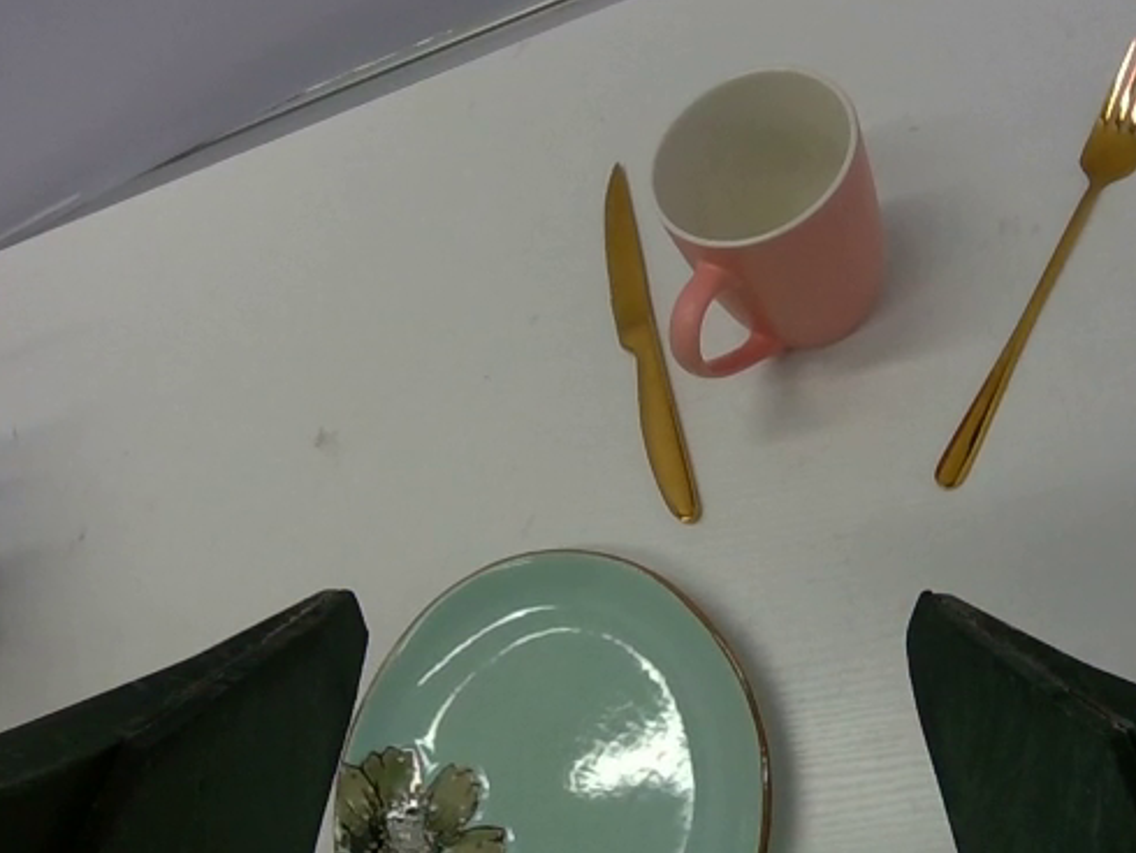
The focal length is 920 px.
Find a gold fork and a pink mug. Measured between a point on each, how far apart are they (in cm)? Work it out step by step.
Gold fork: at (1118, 137), depth ≈ 38.6 cm
Pink mug: at (763, 184), depth ≈ 38.0 cm
Offset in the image plane ≈ 15.5 cm
Depth offset = 38.6 - 38.0 = 0.6 cm
Total distance = √(offset in the image plane² + depth offset²) = √(15.5² + 0.6²) = 15.5 cm
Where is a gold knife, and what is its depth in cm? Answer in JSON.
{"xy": [666, 446], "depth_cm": 42.0}
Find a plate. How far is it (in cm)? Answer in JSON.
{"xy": [552, 793], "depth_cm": 38.1}
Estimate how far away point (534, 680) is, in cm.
40.4
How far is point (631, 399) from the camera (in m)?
0.442
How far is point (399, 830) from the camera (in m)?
0.394
